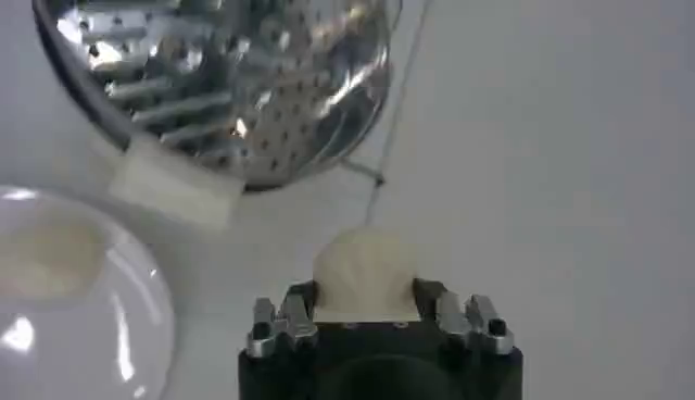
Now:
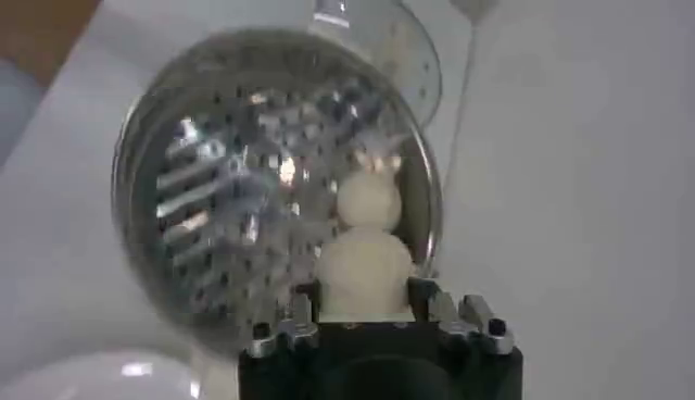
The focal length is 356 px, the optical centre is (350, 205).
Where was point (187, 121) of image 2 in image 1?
out of view
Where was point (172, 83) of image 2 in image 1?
out of view
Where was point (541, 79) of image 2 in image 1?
[496, 0]
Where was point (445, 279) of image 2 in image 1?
[390, 190]
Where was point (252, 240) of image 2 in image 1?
[190, 69]
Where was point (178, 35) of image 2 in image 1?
out of view
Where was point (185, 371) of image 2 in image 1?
[105, 226]
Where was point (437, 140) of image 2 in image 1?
[393, 60]
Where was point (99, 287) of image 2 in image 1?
[4, 125]
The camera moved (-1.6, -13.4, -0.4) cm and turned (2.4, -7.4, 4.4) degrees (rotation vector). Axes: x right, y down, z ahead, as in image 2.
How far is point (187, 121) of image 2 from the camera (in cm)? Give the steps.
Match in image 1: out of view, so can't triangulate
Depth by eye ≈ 34.0 cm
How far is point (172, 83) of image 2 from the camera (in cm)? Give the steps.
Match in image 1: out of view, so can't triangulate
Depth by eye ≈ 28.9 cm
